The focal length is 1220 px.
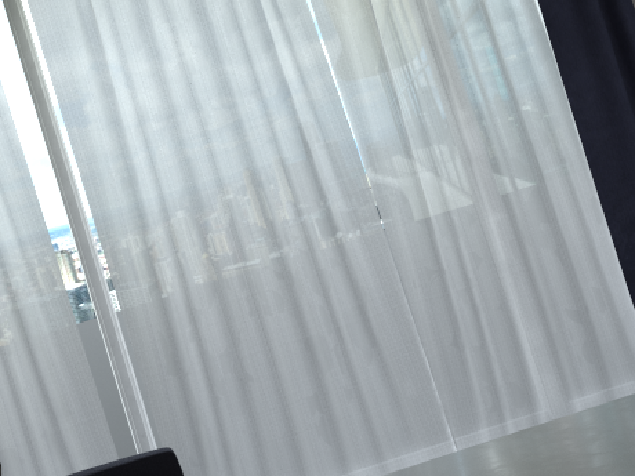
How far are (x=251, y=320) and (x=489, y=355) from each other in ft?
3.17

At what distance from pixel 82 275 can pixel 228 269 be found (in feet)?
1.97

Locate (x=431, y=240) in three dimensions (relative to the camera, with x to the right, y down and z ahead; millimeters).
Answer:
(450, 11, 4984)

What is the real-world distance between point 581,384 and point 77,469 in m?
2.07

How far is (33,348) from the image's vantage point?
4679 millimetres

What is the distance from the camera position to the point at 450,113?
5068 millimetres

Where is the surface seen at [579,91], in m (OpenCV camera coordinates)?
(1.07, -0.60, 5.21)

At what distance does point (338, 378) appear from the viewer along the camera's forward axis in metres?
4.92

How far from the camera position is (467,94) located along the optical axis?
513 centimetres

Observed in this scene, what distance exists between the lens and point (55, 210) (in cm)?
490

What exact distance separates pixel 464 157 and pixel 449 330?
703 millimetres

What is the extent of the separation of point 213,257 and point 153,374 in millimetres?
519

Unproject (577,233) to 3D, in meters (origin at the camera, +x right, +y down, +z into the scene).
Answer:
(1.06, -0.02, 5.17)

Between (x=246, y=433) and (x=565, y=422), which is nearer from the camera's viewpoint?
(x=565, y=422)

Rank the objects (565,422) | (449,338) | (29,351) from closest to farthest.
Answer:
1. (565,422)
2. (29,351)
3. (449,338)

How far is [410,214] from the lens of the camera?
16.5 feet

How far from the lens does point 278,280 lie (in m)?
4.88

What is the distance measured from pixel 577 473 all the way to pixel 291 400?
4354mm

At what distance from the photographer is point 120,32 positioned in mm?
4882

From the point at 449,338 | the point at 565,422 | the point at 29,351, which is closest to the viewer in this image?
the point at 565,422

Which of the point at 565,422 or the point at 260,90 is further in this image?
the point at 260,90

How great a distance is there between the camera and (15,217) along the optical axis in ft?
15.6
